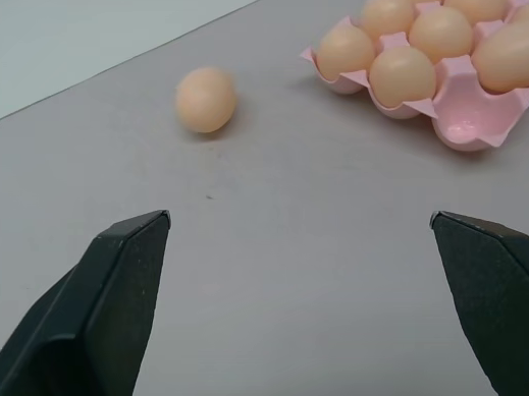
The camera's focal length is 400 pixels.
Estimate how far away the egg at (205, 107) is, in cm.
25.8
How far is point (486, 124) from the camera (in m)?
0.229
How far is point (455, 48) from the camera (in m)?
0.245
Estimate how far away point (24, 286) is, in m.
0.200
